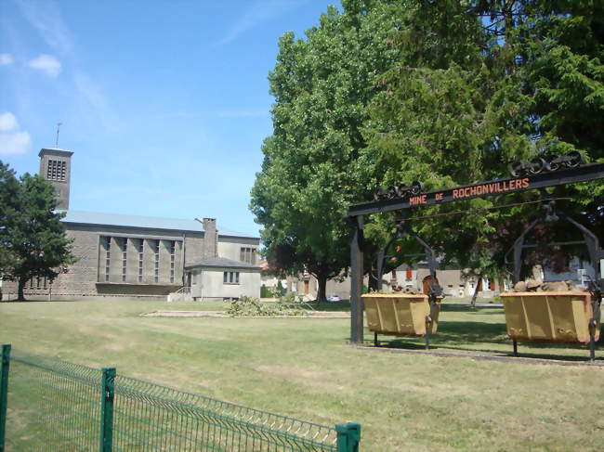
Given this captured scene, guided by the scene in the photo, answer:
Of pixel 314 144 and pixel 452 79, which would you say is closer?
pixel 452 79

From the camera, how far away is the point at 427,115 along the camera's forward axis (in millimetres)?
16516

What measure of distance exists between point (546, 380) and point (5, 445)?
759 cm

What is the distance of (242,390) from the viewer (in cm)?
846

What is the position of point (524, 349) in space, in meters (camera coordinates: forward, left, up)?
(12.89, -5.16, -2.86)

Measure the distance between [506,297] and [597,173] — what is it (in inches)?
108

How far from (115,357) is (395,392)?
668 centimetres

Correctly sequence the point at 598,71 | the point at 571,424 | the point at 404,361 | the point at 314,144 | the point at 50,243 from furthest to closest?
the point at 50,243, the point at 314,144, the point at 598,71, the point at 404,361, the point at 571,424

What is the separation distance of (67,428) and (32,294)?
60377mm

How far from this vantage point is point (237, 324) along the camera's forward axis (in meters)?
21.4

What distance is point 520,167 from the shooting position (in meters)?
10.7

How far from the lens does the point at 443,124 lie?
16141 mm

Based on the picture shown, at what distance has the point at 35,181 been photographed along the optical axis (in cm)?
5294

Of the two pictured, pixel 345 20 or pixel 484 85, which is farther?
pixel 345 20

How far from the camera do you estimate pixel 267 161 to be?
44.4 metres

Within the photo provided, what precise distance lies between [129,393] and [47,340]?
1218 centimetres

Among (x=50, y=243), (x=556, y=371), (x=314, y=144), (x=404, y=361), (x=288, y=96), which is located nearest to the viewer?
(x=556, y=371)

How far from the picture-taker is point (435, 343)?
14.3m

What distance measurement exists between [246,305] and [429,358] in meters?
18.5

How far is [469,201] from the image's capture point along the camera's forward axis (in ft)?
49.1

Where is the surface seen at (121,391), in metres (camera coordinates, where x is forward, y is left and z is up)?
(4.68, 1.52, -1.39)

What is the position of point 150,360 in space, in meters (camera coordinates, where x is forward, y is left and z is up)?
(11.60, 3.17, -2.81)

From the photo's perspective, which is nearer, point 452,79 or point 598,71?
point 598,71
